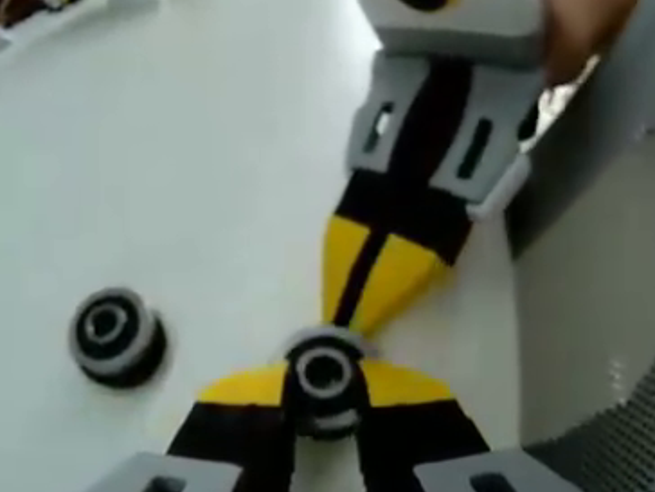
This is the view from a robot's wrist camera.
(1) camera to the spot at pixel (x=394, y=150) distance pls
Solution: 5.9 in
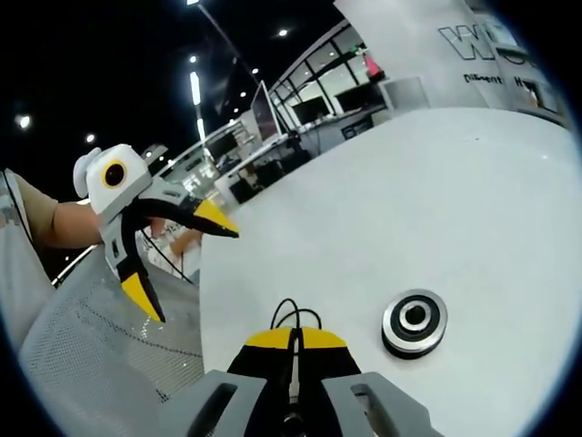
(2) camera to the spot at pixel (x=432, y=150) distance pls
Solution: 11.2 in
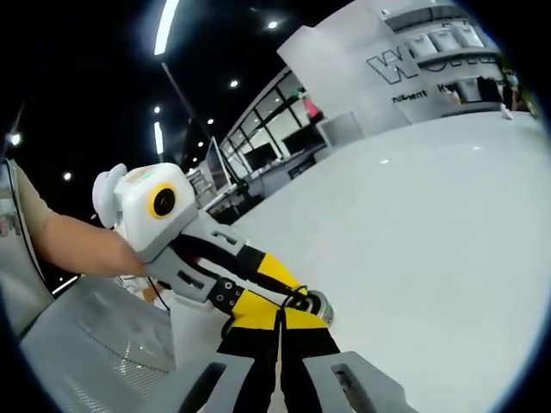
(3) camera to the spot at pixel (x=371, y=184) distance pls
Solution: 13.1 in
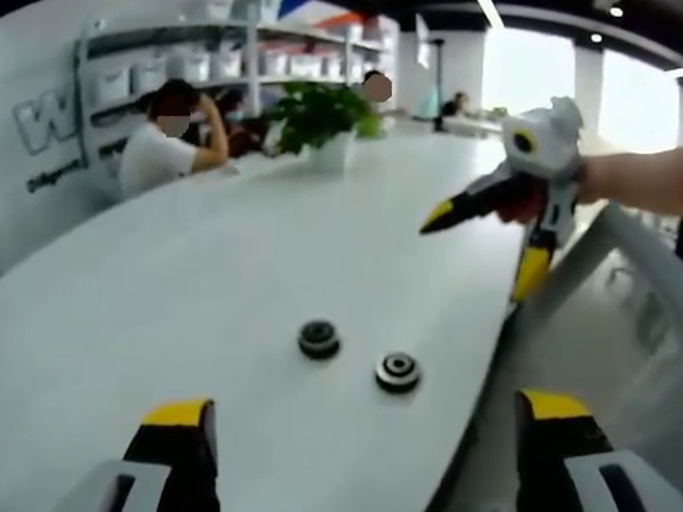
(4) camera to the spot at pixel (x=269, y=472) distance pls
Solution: 7.4 in
